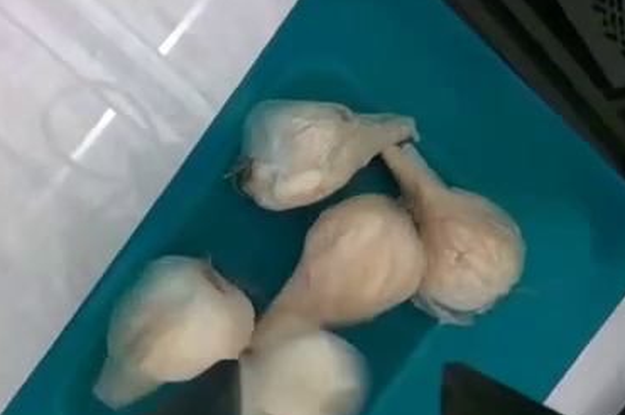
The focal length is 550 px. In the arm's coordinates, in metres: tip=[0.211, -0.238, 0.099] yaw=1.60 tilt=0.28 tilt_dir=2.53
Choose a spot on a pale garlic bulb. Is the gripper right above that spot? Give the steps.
Pale garlic bulb: at (357, 274)
Spot straight below the gripper: (289, 315)
Error right in the image ≈ 0.018 m
Error up in the image ≈ 0.014 m
Image right, in the arm's axes = (cos(yaw), sin(yaw)) = (cos(1.60), sin(1.60)) = (-0.029, 1.000)
Image up, in the arm's axes = (-sin(yaw), cos(yaw)) = (-1.000, -0.029)
Move = error right * image right + error up * image up = 0.018 * (-0.029, 1.000) + 0.014 * (-1.000, -0.029) = (-0.015, 0.018) m
Target = tip + move = (0.211, -0.238) + (-0.015, 0.018) = (0.196, -0.220) m
Length of the move = sqrt((-0.015)^2 + 0.018^2) = 0.023 m
Lined up (within 0.02 m)? 0.023 >= 0.02, so no
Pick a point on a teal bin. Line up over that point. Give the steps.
Teal bin: at (372, 49)
Spot straight below the gripper: (289, 315)
Error right in the image ≈ 0.034 m
Error up in the image ≈ 0.090 m
Image right, in the arm's axes = (cos(yaw), sin(yaw)) = (cos(1.60), sin(1.60)) = (-0.029, 1.000)
Image up, in the arm's axes = (-sin(yaw), cos(yaw)) = (-1.000, -0.029)
Move = error right * image right + error up * image up = 0.034 * (-0.029, 1.000) + 0.090 * (-1.000, -0.029) = (-0.091, 0.031) m
Target = tip + move = (0.211, -0.238) + (-0.091, 0.031) = (0.120, -0.207) m
Length of the move = sqrt((-0.091)^2 + 0.031^2) = 0.096 m
Lined up already (within 0.02 m)? 0.096 >= 0.02, so no
